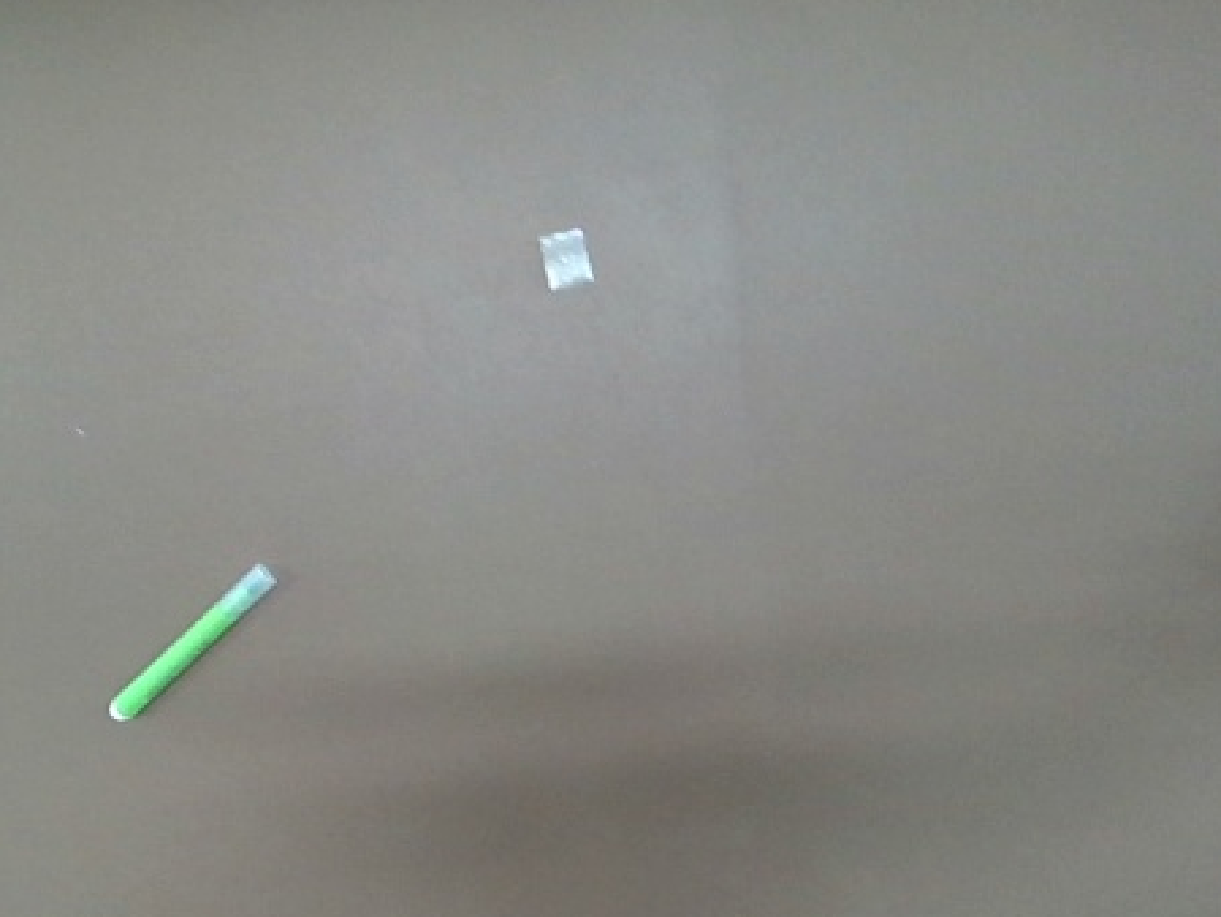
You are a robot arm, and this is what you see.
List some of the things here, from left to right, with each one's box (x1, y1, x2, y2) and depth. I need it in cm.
1. green marker: [109, 564, 277, 722]; 62.5 cm
2. white tape piece: [537, 228, 594, 293]; 58.9 cm

